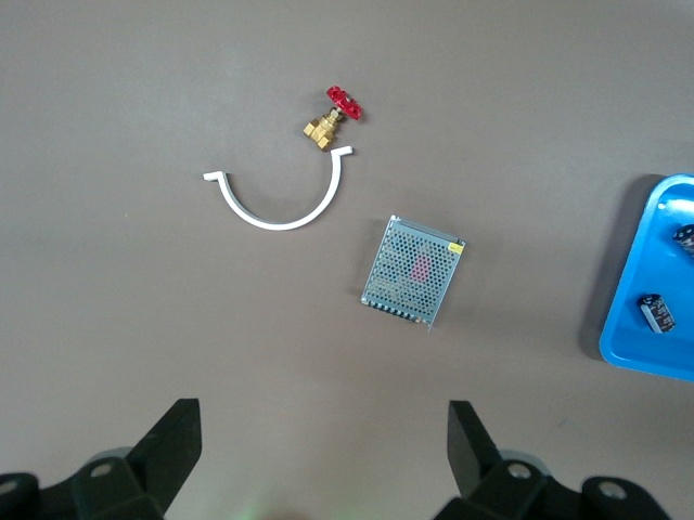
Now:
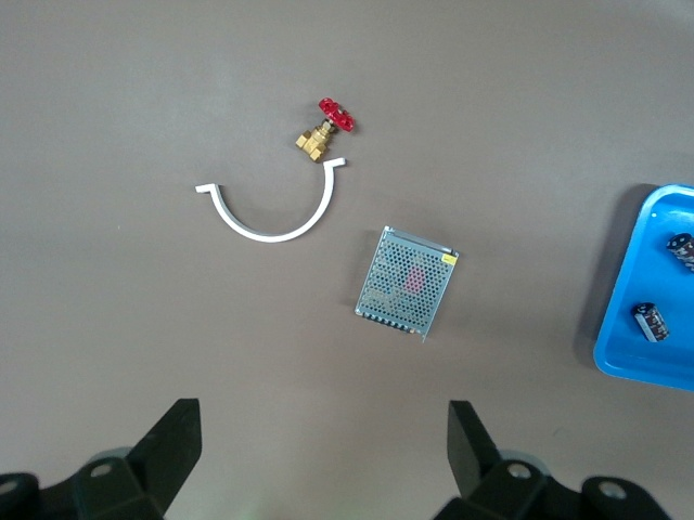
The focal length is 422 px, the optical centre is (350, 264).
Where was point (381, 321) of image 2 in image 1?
[387, 310]
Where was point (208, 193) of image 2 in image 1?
[216, 181]
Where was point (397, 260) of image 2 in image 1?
[403, 249]
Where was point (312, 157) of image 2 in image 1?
[320, 145]
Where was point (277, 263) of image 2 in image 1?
[283, 252]
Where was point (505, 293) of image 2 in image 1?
[511, 283]
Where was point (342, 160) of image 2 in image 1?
[349, 149]
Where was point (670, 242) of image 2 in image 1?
[677, 233]
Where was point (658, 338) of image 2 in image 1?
[664, 329]
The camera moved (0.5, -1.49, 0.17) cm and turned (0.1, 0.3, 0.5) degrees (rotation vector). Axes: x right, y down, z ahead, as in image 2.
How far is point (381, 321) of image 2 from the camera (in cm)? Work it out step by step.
Match in image 1: (387, 310)
Lens distortion: small
Without the rotation = (387, 310) rotated by (-0.1, -0.3, -0.5) degrees = (385, 310)
Disparity in y = 310 - 321 = -11 px
Pixels from centre = 310 - 264 = 46 px
Depth = (focal length * move down - pixels from centre * move ahead) / disparity = (422 * (-1.49) - 46 * 0.17) / (-11) = (-628.78 - 7.82) / (-11) = -636.6 / (-11) = 57.9 cm
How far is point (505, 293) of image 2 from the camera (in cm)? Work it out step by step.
Match in image 1: (511, 283)
Lens distortion: small
Without the rotation = (511, 283) rotated by (-0.1, -0.3, -0.5) degrees = (509, 282)
Disparity in y = 282 - 293 = -11 px
Pixels from centre = 282 - 264 = 18 px
Depth = (focal length * move down - pixels from centre * move ahead) / disparity = (422 * (-1.49) - 18 * 0.17) / (-11) = (-628.78 - 3.06) / (-11) = -631.84 / (-11) = 57.4 cm
